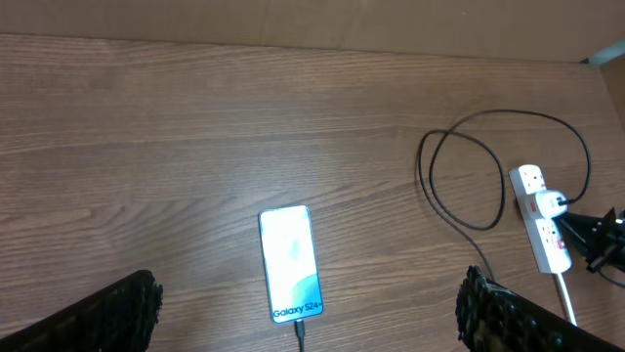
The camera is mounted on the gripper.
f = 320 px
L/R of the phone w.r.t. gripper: left
